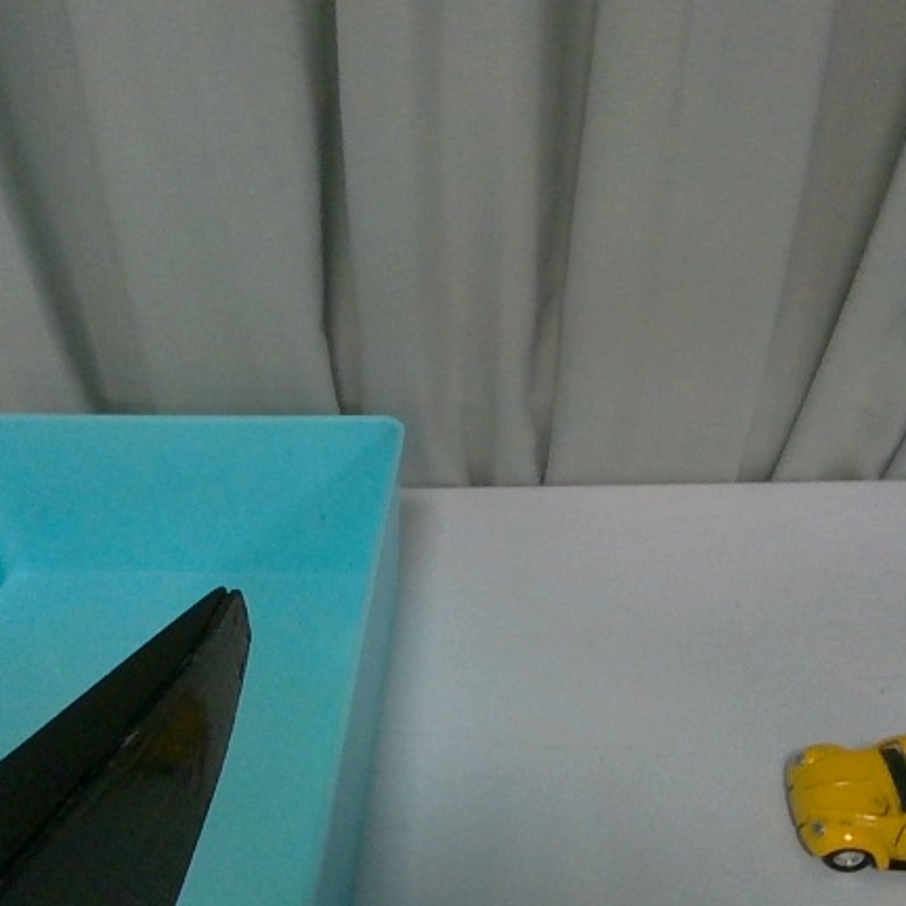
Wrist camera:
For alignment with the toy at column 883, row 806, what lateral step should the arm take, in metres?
right: 0.142
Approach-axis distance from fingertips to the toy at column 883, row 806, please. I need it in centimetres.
12.5
